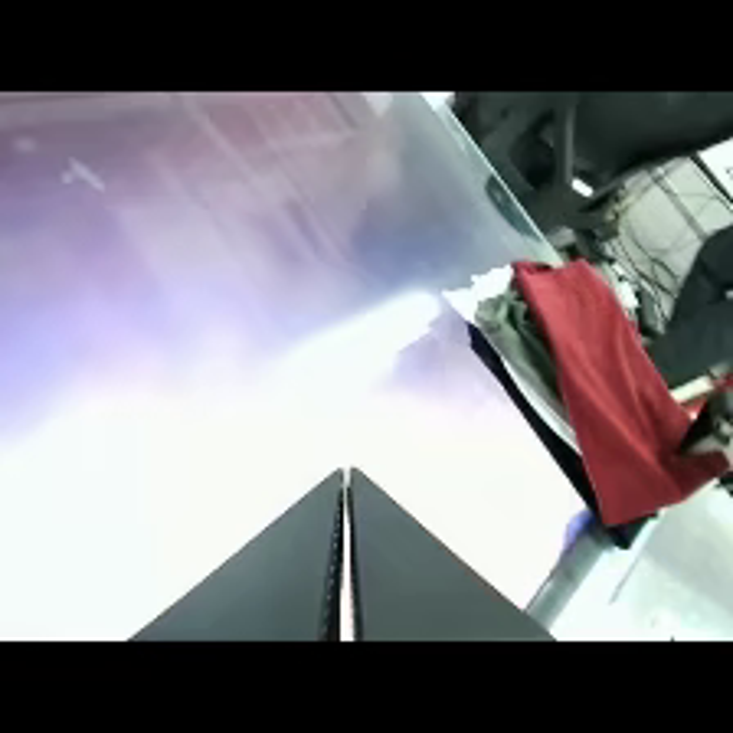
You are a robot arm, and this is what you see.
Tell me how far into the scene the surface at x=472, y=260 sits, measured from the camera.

102.7 centimetres

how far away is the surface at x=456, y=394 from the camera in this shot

88.1 centimetres

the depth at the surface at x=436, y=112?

115.8 centimetres

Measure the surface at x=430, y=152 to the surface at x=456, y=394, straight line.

39.3 centimetres

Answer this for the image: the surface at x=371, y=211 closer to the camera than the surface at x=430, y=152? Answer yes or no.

Yes

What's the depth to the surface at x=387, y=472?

76.0 centimetres

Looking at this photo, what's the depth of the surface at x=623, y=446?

92.1 centimetres

